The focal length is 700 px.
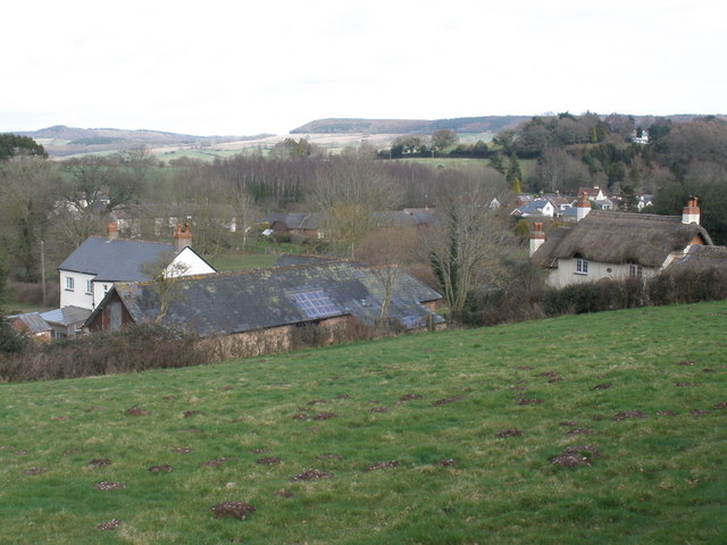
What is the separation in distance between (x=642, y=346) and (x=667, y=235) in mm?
22162

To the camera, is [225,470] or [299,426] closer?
[225,470]

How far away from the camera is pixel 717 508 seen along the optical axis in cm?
699

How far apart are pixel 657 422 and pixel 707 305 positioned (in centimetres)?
1693

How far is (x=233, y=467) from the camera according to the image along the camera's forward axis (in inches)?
408

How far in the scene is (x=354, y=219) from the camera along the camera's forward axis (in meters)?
58.4

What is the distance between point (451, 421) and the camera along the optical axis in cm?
1204

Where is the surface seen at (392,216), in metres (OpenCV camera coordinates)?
(2.64, -5.12, 63.97)

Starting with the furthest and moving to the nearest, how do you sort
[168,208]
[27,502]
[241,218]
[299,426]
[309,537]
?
1. [241,218]
2. [168,208]
3. [299,426]
4. [27,502]
5. [309,537]

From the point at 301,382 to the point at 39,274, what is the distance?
4824 centimetres

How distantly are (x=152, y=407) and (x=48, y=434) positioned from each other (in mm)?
2263

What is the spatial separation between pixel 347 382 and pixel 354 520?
8.31 metres

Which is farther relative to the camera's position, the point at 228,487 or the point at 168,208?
the point at 168,208

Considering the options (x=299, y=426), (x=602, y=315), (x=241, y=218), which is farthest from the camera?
(x=241, y=218)

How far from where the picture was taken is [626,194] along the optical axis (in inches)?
2975

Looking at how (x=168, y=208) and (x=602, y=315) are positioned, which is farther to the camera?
(x=168, y=208)

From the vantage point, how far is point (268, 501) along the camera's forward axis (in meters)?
8.88

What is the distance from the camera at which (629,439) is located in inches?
388

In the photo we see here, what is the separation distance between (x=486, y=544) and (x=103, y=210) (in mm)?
64216

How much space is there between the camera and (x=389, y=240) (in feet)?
170

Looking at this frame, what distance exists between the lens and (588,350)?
17547 mm

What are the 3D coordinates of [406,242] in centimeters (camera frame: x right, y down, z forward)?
(308, -218, 5081)

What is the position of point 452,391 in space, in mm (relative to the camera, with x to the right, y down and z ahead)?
(1790, 2383, 14109)
